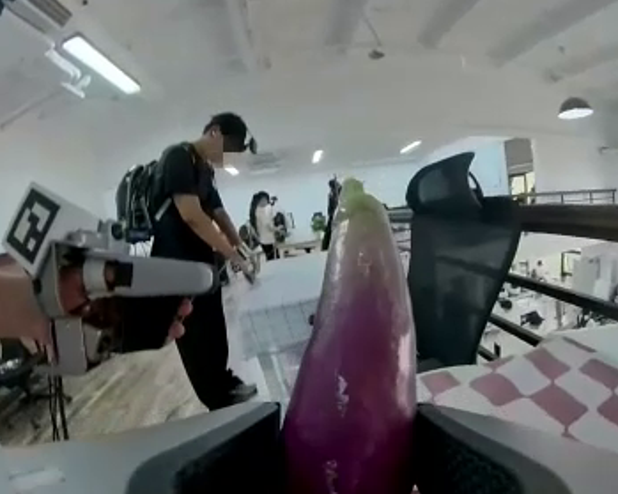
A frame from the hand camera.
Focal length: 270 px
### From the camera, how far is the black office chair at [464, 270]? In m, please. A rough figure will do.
The black office chair at [464, 270] sits about 0.65 metres away.

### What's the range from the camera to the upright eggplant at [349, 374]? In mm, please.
Roughly 87 millimetres.

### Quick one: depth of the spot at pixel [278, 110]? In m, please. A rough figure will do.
That's 4.03 metres.

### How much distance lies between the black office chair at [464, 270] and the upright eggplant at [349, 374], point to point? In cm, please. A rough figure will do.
Somewhere around 69 centimetres.

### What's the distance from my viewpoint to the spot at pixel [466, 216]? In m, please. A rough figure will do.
Depth: 0.65 metres.

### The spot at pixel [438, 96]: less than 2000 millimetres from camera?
No.

